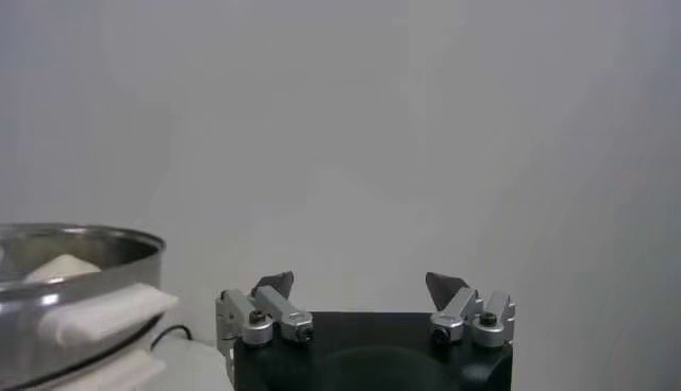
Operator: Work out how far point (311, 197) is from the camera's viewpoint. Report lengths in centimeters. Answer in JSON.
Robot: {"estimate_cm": 55.3}
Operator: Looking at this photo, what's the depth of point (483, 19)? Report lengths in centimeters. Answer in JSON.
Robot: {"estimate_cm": 47.5}
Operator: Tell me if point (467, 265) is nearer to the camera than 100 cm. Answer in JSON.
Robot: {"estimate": true}
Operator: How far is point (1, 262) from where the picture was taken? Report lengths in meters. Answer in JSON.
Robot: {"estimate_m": 0.427}
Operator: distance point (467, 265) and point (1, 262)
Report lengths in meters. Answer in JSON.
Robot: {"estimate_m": 0.600}
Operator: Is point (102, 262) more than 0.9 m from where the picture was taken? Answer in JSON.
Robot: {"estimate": false}
